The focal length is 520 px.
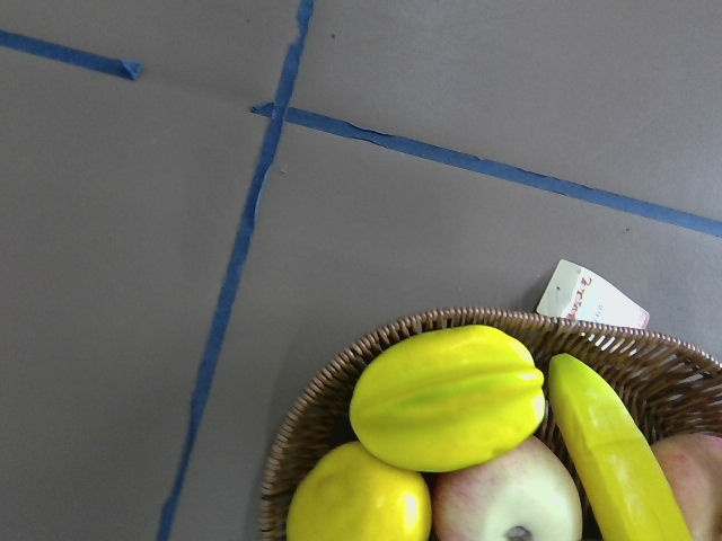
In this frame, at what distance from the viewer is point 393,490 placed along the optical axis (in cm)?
25.9

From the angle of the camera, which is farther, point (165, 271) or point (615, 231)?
point (615, 231)

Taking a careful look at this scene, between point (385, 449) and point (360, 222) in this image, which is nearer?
point (385, 449)

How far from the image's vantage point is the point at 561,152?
0.348 metres

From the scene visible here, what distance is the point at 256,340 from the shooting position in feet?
1.073

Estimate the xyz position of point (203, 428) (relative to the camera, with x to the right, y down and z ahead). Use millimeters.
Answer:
(-98, 99, 323)

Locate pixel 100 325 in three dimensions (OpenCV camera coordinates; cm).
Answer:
(-16.1, 3.5, 32.0)

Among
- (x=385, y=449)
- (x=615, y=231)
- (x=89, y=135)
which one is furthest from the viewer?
(x=615, y=231)

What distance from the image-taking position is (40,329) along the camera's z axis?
31.7 cm

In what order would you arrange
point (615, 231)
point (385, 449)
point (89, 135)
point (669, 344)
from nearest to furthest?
1. point (385, 449)
2. point (669, 344)
3. point (89, 135)
4. point (615, 231)

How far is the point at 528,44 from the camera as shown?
0.349 metres

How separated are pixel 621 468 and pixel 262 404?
20.3 centimetres

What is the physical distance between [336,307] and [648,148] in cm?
23.6

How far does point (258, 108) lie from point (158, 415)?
0.662ft

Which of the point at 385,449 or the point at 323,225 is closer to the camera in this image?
the point at 385,449

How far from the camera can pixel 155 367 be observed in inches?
12.67

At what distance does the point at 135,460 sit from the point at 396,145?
255 mm

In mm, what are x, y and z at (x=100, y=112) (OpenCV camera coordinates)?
(-163, -98, 325)

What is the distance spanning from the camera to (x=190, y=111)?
329 millimetres

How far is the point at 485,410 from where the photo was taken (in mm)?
260

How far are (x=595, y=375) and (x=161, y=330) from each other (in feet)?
0.845

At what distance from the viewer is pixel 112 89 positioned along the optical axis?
1.070 feet

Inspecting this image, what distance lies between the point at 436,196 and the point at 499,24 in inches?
4.90
